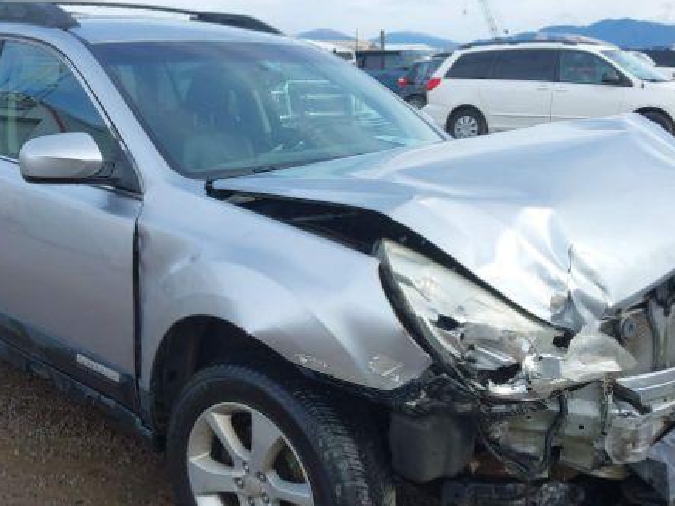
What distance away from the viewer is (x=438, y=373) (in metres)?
2.10

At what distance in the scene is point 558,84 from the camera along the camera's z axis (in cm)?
1358

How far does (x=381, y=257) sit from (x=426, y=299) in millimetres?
169

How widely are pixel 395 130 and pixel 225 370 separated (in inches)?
64.9

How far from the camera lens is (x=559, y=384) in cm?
209

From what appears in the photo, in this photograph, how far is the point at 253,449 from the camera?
2467 millimetres

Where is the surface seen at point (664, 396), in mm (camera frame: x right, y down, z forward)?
(901, 397, 2308)

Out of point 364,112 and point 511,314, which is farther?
point 364,112

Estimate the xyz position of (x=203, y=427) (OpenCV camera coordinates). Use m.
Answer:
(-0.43, 0.56, 2.61)

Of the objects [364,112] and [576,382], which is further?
[364,112]

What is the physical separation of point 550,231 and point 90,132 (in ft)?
5.58

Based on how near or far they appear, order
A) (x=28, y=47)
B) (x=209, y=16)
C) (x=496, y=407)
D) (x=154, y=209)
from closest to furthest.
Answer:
(x=496, y=407), (x=154, y=209), (x=28, y=47), (x=209, y=16)

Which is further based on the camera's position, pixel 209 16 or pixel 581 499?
pixel 209 16

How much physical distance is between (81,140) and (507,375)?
160 cm

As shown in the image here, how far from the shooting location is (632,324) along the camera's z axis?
2.38 meters

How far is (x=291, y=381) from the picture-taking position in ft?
7.79

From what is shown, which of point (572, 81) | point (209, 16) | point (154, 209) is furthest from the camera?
point (572, 81)

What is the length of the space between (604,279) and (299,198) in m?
0.89

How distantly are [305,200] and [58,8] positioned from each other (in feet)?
5.69

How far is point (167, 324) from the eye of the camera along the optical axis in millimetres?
2630

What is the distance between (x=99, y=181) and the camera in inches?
112

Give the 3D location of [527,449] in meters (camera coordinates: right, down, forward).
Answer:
(0.50, 0.52, 2.21)

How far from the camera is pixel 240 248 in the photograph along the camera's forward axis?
2.45 metres
